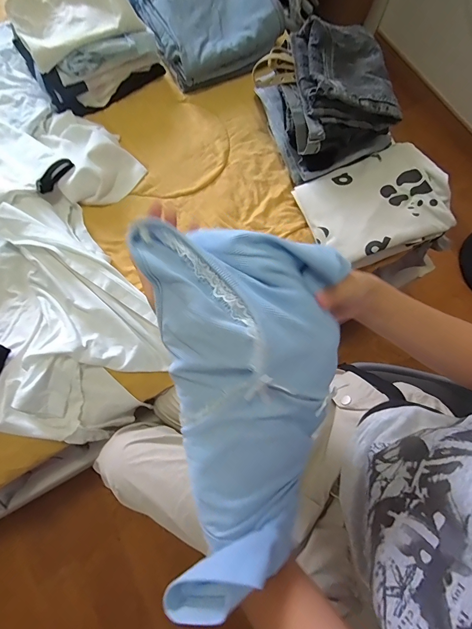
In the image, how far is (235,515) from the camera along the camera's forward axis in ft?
0.911

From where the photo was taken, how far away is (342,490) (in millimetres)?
425

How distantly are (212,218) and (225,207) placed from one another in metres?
0.045

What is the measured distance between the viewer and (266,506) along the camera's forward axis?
28.5 cm

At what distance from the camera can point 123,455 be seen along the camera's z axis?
0.549m

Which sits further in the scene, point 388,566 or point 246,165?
point 246,165

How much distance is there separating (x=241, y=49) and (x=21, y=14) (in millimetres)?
458

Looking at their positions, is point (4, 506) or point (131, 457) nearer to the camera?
point (131, 457)

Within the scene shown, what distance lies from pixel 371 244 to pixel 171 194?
0.433m

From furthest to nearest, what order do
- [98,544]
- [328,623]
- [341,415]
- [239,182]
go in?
[98,544] > [239,182] > [341,415] > [328,623]

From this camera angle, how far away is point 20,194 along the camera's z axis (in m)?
0.626

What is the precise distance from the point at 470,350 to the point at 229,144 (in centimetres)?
63.1

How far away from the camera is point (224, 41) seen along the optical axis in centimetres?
73.2

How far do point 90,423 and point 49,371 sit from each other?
0.420ft

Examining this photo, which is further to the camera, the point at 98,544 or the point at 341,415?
the point at 98,544

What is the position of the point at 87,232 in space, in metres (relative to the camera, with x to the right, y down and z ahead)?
(-0.310, -0.170, 0.666)

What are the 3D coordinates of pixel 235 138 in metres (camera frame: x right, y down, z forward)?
(-0.002, -0.405, 0.735)

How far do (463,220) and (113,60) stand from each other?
1341mm

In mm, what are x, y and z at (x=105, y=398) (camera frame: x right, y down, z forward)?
(-248, 160, 606)

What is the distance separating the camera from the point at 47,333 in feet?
1.881

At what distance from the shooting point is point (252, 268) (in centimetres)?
26.6

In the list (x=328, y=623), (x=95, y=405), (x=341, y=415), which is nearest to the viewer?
(x=328, y=623)

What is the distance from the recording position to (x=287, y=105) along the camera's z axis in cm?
63.2
